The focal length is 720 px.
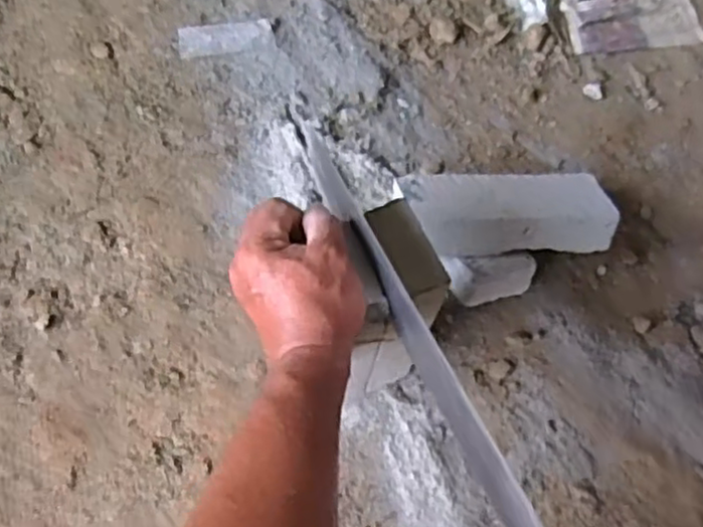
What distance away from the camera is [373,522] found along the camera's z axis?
0.620 meters

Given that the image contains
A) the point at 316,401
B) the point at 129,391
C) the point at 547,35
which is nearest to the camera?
the point at 316,401

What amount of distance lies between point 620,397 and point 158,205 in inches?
19.16

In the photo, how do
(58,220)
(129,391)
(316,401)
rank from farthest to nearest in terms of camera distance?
1. (58,220)
2. (129,391)
3. (316,401)

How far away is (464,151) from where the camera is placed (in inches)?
29.74

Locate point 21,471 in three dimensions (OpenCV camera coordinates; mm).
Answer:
(-303, 191, 657)

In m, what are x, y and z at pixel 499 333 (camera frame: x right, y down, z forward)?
(0.140, 0.066, 0.682)

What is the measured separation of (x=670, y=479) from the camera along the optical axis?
651 millimetres

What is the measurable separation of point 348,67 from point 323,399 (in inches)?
18.50

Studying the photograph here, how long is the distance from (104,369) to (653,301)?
536 millimetres

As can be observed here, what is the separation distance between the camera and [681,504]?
0.645 m

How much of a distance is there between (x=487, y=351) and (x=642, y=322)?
0.159m

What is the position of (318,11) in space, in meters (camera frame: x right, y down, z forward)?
(-0.038, -0.289, 0.821)

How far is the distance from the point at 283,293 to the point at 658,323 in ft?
1.411

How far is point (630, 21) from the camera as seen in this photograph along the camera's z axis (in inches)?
32.63

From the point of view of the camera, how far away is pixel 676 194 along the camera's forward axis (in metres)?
0.753

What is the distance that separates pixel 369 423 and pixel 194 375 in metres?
0.169

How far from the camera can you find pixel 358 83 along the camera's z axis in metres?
0.764

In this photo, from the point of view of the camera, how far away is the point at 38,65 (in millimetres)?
806

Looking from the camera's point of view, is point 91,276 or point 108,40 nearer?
point 91,276

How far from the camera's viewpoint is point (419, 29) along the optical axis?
810mm

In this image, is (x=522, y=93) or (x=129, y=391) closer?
(x=129, y=391)

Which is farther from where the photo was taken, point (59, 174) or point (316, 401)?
point (59, 174)
